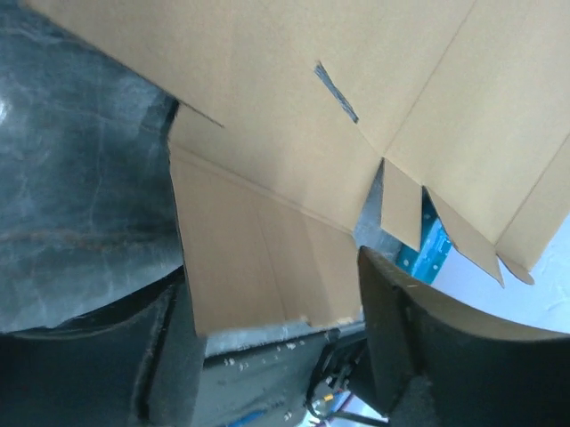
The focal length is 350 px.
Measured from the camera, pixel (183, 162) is 0.128 m away.
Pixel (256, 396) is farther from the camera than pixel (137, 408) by 0.189 m.
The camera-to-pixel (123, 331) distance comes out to 0.068 m.
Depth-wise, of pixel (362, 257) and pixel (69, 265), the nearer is pixel (69, 265).
